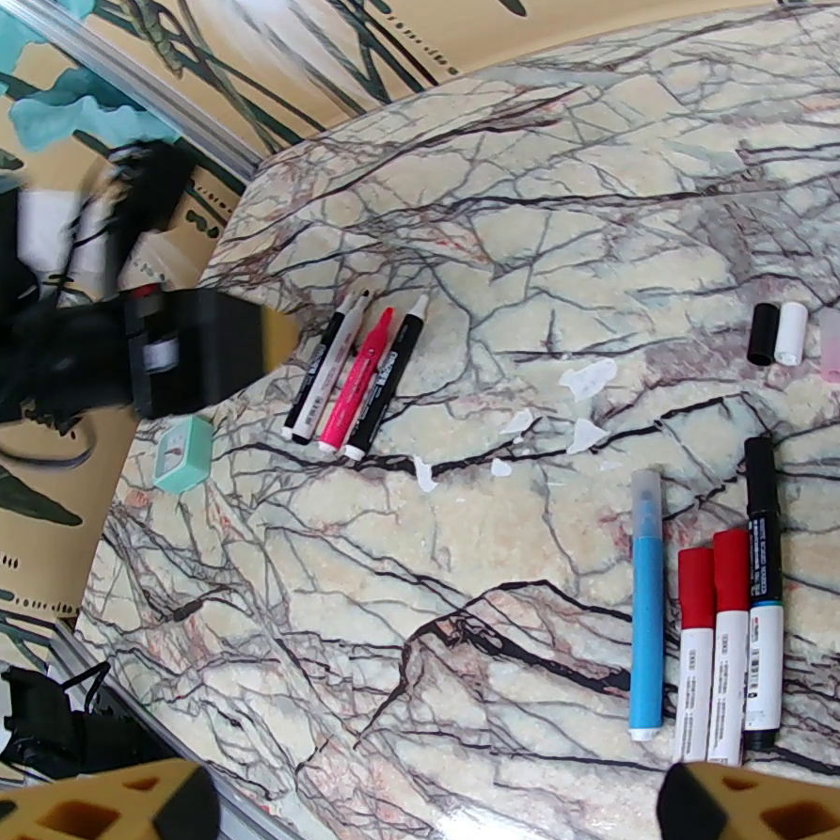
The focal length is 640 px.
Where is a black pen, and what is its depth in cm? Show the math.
Location: (388, 378)
Edges: (351, 459), (426, 295)
Apparent span = √((426 − 351)² + (459 − 295)²) = 180 px
Real span ≈ 13.3 cm
Distance from the camera = focal length × real span ÷ apparent span = 640 × 13.3 ÷ 180 = 47.3 cm
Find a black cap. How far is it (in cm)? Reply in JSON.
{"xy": [764, 324], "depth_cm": 29.3}
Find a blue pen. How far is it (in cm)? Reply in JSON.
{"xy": [647, 485], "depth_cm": 30.5}
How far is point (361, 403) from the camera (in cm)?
47.4
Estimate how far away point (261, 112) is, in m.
0.77
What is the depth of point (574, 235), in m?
0.41
